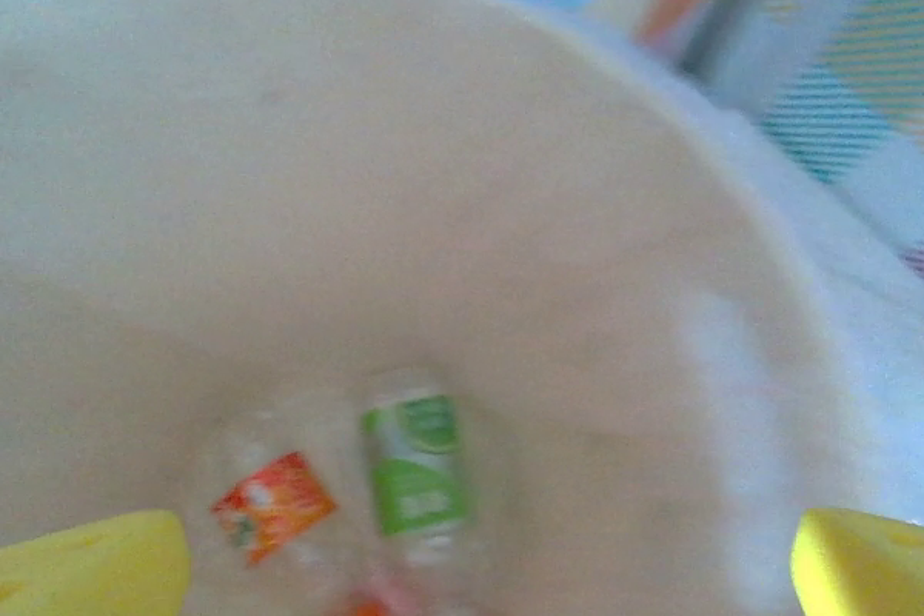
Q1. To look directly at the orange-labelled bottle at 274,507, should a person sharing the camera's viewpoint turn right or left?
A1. left

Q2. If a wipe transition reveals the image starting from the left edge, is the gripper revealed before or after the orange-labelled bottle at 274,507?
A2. after

